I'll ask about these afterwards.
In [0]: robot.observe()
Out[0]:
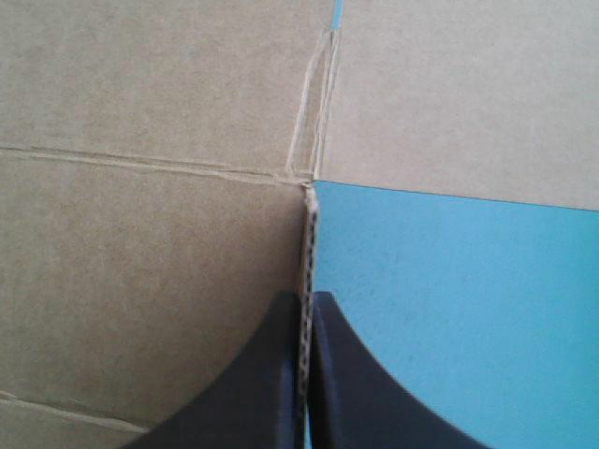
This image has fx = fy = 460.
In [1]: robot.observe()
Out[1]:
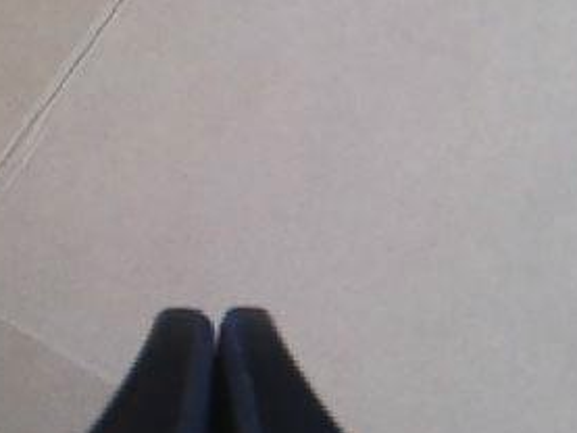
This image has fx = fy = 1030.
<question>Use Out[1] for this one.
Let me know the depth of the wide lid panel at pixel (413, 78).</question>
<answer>0.380 metres</answer>
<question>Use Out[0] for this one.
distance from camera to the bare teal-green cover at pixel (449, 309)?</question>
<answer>0.372 metres</answer>
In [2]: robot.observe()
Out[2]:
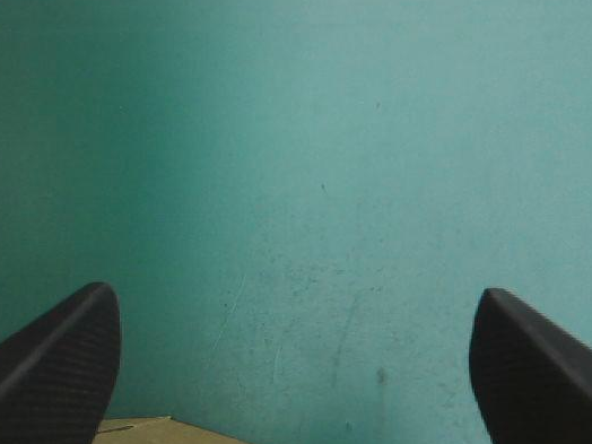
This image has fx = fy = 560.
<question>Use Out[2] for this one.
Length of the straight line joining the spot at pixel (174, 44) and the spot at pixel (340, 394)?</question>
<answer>0.334 metres</answer>
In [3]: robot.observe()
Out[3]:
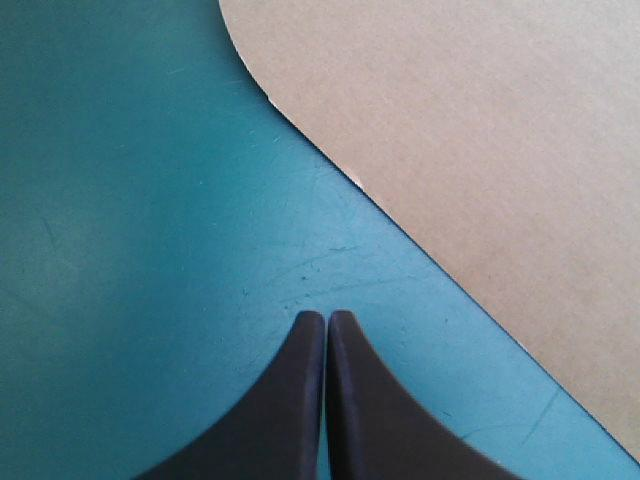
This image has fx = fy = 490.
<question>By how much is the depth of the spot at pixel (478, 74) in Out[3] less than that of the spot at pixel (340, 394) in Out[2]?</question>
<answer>0.146 metres</answer>
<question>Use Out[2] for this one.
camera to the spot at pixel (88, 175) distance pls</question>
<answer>0.462 metres</answer>
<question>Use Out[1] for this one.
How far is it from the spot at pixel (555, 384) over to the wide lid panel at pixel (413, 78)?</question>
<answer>0.115 metres</answer>
